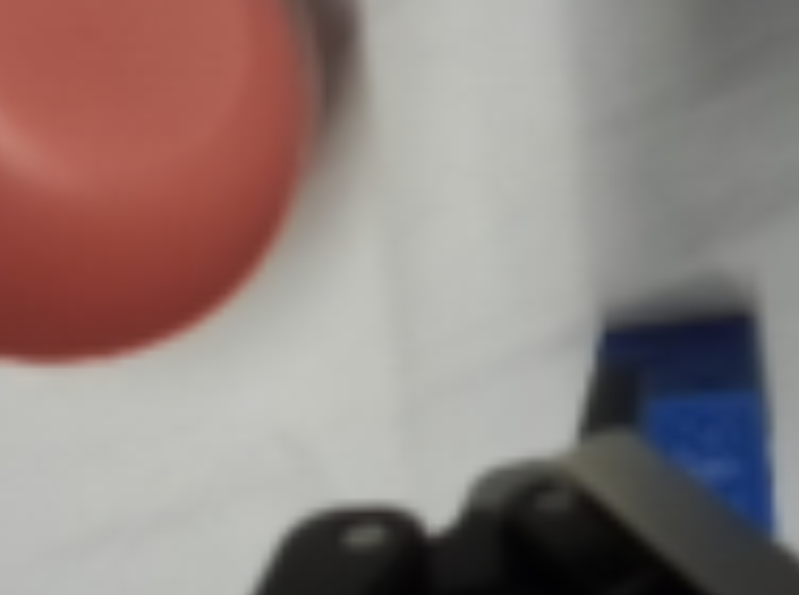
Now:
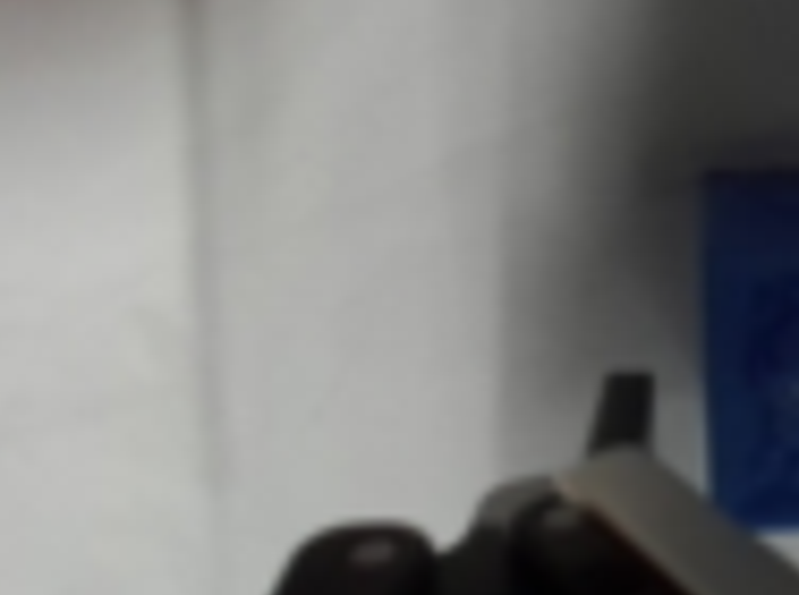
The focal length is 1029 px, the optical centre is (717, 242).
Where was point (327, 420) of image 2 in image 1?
[393, 486]
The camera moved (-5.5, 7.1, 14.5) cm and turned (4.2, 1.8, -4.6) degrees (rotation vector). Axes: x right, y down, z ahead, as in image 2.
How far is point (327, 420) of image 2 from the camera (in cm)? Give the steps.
Match in image 1: (393, 486)
Lens distortion: small
With the camera's turn undone = (393, 486) rotated by (-4.2, -1.8, 4.6) degrees = (328, 541)
Shift in y = 541 - 420 = 121 px
Pixels from centre = 541 - 242 = 299 px
Depth = (focal length × move down - pixels from centre × move ahead) / shift = (1029 × 7.1 - 299 × 14.5) / 121 = (7305.9 - 4335.5) / 121 = 2970.4 / 121 = 24.5 cm
